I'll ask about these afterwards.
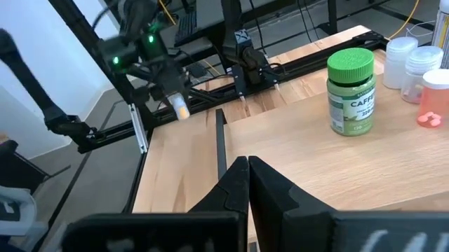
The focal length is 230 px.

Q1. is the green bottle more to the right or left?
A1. right

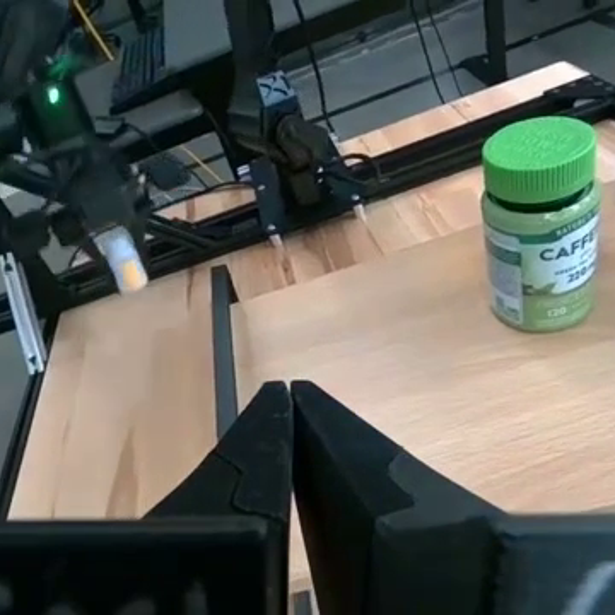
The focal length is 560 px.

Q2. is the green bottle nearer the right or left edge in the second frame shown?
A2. right

